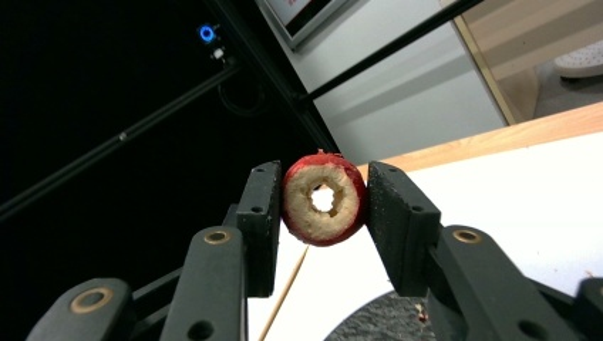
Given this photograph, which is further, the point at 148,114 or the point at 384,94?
the point at 384,94

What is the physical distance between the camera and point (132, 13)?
1.24 meters

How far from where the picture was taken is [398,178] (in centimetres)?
9.3

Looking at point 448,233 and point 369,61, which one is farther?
point 369,61

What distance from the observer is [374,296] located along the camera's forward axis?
288mm

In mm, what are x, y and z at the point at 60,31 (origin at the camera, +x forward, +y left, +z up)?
(1085, 849, 494)

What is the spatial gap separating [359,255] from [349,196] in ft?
0.89

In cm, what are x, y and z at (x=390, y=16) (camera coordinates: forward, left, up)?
(131.8, -38.8, 66.6)

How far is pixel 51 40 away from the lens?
106.6cm

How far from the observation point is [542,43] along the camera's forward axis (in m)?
1.18

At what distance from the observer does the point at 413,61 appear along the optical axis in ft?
4.62

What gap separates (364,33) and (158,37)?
904mm

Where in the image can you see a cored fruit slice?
(324, 198)

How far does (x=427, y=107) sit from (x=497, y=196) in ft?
4.29

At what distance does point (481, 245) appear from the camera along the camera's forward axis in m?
0.07

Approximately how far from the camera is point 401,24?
131.0 cm

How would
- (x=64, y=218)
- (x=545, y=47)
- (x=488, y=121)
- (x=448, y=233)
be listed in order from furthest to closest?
(x=488, y=121)
(x=545, y=47)
(x=64, y=218)
(x=448, y=233)

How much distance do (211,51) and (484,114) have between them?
1278mm
